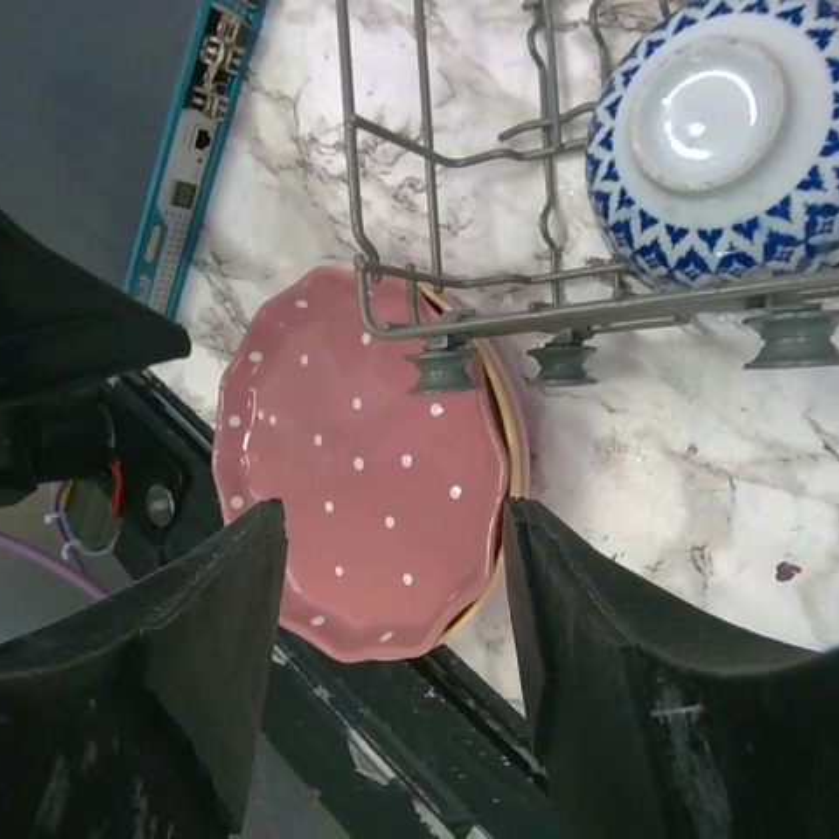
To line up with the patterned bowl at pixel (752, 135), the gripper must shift right.
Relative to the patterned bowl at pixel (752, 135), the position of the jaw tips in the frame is lower.
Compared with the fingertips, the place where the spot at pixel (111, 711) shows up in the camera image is lower.
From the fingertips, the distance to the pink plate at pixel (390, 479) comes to 19.2 cm.
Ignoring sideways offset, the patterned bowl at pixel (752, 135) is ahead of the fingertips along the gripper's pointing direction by 12.8 cm.
